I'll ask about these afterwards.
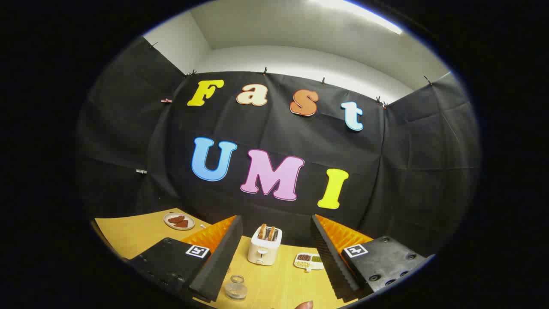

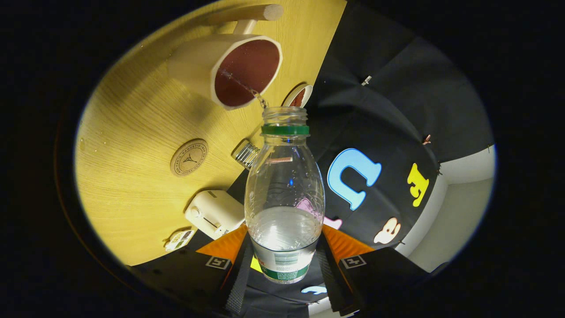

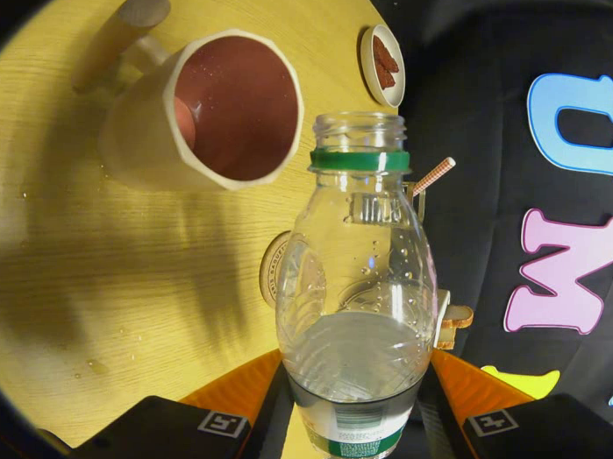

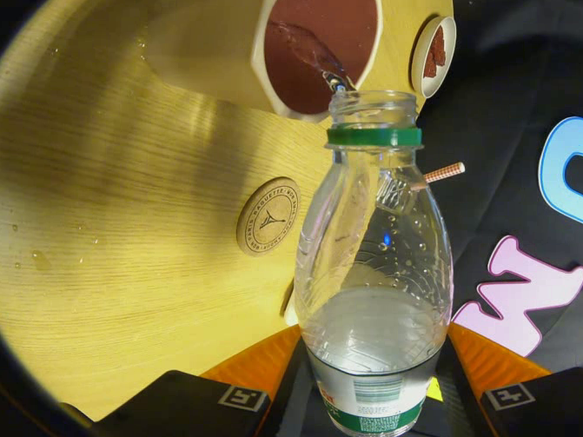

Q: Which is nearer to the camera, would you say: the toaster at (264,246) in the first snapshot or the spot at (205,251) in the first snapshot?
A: the spot at (205,251) in the first snapshot
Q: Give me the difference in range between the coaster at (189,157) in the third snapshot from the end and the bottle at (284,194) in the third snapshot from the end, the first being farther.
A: around 6.0 inches
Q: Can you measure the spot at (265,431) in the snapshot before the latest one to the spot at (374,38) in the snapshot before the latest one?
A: around 26.6 inches
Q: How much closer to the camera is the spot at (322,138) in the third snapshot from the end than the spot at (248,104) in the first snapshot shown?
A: 5.3 inches
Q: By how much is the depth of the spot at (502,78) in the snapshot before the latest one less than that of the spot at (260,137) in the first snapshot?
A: 14.0 inches
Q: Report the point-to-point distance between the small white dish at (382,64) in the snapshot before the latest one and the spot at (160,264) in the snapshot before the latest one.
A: around 22.5 inches
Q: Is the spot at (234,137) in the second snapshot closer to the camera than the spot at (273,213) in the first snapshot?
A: yep
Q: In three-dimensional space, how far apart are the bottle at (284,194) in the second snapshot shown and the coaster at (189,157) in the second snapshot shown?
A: around 9.9 inches
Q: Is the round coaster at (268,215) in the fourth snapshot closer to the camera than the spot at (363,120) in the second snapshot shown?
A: yep
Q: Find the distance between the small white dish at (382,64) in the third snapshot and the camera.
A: around 19.2 inches
